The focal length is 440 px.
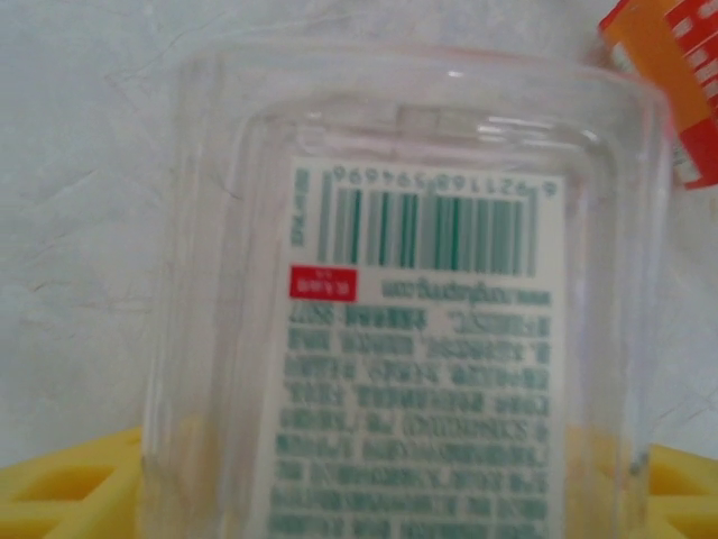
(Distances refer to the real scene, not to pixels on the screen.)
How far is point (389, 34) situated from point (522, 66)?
0.106ft

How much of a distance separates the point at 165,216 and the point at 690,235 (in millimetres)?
123

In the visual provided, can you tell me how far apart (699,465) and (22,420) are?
12.6 centimetres

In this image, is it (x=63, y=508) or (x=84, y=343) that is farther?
(x=84, y=343)

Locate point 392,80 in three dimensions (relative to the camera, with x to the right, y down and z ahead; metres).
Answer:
(0.009, -0.043, 0.099)

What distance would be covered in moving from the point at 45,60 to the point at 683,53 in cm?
13.2

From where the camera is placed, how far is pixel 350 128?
0.097 metres

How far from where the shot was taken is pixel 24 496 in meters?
0.061

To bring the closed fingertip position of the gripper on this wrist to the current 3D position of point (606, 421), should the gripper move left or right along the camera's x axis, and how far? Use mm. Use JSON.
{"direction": "right", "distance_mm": 56}

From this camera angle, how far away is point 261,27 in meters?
0.101

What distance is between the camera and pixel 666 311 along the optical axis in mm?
103

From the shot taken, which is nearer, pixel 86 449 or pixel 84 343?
pixel 86 449

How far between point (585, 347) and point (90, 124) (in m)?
0.122

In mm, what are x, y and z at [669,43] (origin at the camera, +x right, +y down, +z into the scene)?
(60, -43, 83)

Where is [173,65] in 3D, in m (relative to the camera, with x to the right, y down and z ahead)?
(-0.041, -0.047, 0.099)

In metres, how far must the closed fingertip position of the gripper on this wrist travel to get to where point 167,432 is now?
0.037

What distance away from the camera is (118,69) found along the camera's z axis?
99 mm

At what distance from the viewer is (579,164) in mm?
98

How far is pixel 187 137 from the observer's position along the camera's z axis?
9.9 cm

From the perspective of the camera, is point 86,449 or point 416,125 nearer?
point 86,449

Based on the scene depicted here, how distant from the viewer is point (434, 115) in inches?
3.79

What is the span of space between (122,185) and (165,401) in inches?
1.89

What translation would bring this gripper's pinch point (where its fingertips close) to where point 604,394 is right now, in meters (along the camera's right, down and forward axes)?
(0.056, -0.007, 0.006)

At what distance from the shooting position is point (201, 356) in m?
0.089
